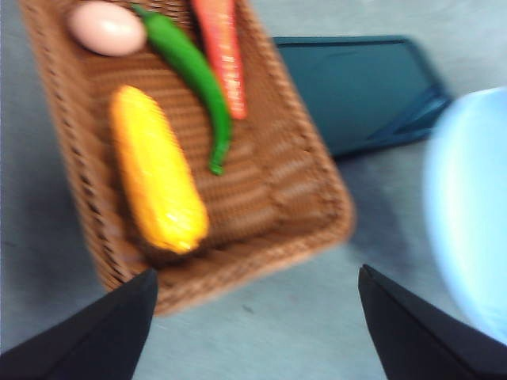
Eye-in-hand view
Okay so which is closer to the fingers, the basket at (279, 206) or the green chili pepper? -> basket
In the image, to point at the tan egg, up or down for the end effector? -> up
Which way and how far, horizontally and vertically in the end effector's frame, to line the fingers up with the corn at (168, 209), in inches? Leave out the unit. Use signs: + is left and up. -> [2.6, -1.2]
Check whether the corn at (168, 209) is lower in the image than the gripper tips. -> no
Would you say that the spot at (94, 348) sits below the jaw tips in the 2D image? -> yes
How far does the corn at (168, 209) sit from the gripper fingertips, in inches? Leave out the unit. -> 5.8
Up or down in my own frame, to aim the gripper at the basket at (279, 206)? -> down
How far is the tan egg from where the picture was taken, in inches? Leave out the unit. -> 12.1
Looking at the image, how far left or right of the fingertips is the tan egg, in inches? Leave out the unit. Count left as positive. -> 5.2
